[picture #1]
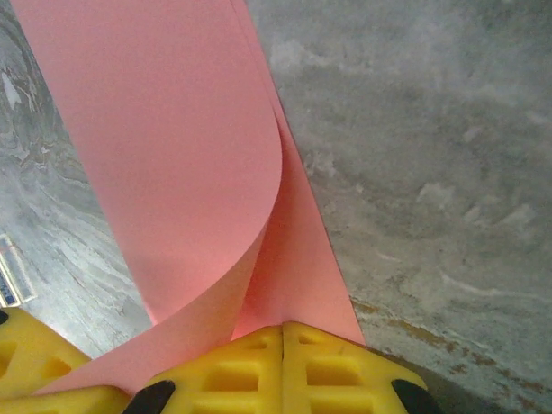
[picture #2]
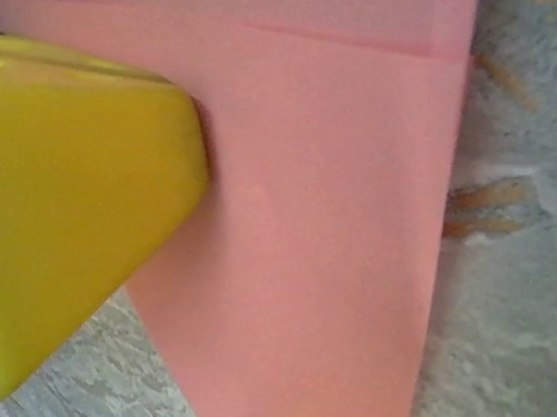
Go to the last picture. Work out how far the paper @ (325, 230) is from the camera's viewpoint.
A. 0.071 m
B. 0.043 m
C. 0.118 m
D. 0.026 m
A
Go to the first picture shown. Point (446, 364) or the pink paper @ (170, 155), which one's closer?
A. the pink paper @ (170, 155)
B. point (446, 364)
B
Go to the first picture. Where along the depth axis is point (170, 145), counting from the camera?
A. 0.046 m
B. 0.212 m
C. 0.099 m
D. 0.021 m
C
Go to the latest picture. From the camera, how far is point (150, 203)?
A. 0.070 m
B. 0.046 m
A
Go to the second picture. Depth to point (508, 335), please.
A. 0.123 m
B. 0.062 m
B
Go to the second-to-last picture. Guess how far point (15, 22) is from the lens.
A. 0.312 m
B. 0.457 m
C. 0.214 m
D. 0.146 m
D
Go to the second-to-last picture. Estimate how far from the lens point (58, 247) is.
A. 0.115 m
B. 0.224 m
B
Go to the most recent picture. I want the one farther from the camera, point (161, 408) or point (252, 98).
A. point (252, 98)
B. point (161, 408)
B
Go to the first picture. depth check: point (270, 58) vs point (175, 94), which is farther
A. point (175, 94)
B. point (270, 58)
A
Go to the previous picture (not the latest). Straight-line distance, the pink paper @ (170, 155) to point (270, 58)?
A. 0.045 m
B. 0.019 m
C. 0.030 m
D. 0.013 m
A
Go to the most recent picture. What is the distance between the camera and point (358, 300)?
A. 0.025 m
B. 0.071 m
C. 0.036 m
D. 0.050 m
B
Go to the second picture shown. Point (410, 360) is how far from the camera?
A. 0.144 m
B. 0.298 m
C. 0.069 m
C
